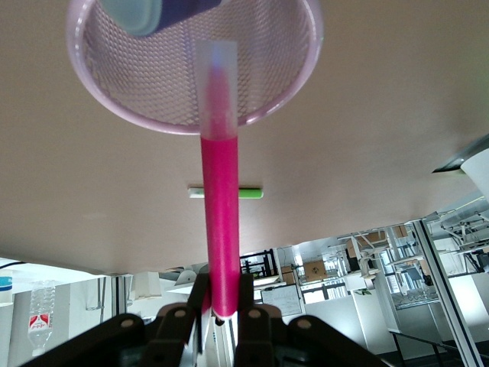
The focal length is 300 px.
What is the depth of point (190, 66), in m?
0.145
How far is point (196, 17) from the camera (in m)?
0.135
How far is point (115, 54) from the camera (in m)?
0.120
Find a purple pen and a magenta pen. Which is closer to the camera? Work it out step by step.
Purple pen: at (153, 11), depth ≈ 6.9 cm
Magenta pen: at (220, 215), depth ≈ 12.9 cm
Depths: 6.9 < 12.9
Closer to the camera: purple pen
